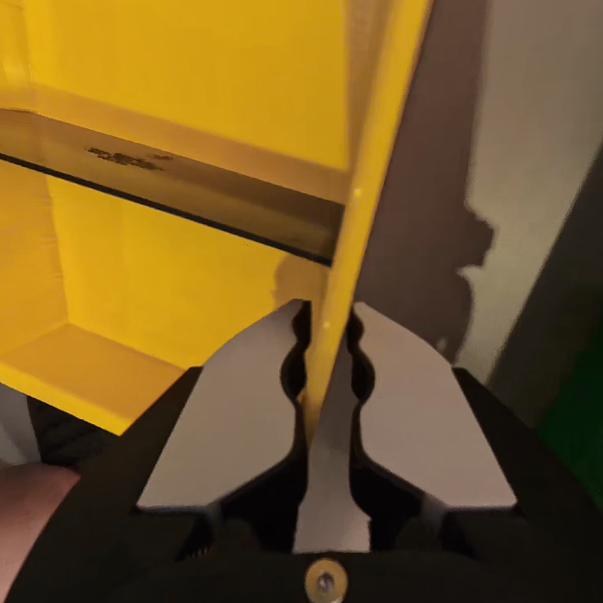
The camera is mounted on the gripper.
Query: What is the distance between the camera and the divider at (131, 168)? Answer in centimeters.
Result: The depth is 14.9 centimeters.
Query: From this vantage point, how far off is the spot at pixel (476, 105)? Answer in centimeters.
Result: Maybe 13.8 centimeters.
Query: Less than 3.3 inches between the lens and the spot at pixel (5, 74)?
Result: Nope
